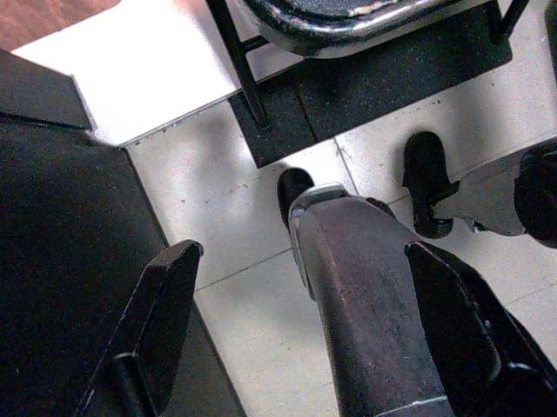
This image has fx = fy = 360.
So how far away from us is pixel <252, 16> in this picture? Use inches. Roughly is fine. Roughly 8 in.
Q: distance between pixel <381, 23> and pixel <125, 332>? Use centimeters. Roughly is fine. Roughly 20 cm.
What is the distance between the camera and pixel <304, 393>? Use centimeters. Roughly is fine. Roughly 67 cm.
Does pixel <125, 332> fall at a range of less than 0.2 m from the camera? Yes.
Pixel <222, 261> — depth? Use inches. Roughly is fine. Roughly 25 in.
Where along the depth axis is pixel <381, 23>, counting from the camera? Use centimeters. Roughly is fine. Roughly 20 cm.
